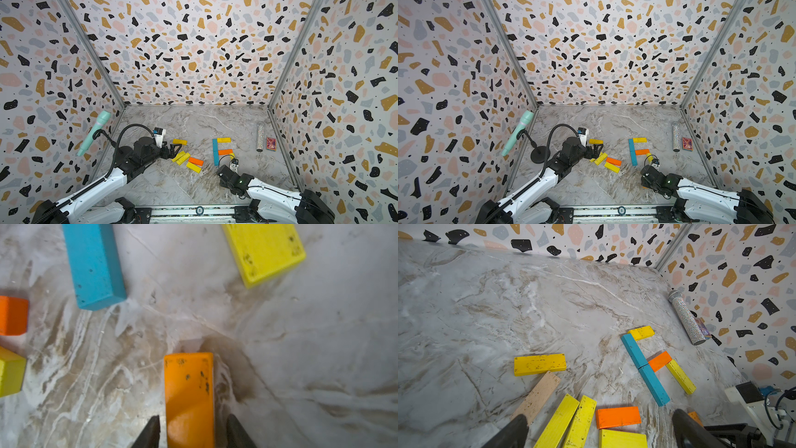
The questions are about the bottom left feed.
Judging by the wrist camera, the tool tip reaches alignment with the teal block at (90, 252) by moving up.
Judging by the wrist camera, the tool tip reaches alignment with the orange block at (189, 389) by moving up.
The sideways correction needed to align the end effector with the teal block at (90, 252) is 2.7 inches to the left.
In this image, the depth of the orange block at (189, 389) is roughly 3.3 inches.
